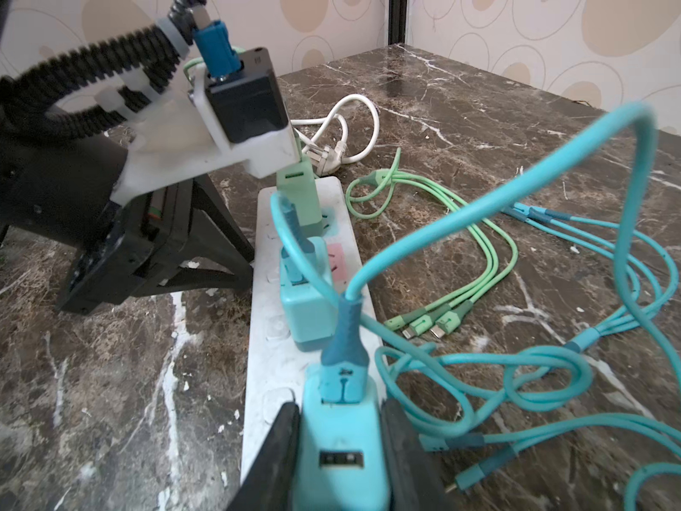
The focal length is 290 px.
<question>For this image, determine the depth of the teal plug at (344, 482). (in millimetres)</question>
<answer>It's 63 millimetres away.</answer>
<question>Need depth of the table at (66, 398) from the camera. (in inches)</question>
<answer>Close to 7.5 inches.</answer>
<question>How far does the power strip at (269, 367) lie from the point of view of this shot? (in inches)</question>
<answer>6.1 inches from the camera.</answer>
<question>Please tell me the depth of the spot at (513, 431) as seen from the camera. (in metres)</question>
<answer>I'd estimate 0.156 metres.</answer>
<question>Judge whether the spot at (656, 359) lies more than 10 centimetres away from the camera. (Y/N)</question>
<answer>Y</answer>
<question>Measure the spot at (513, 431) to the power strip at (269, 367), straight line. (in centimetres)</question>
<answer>About 13.7 centimetres.</answer>
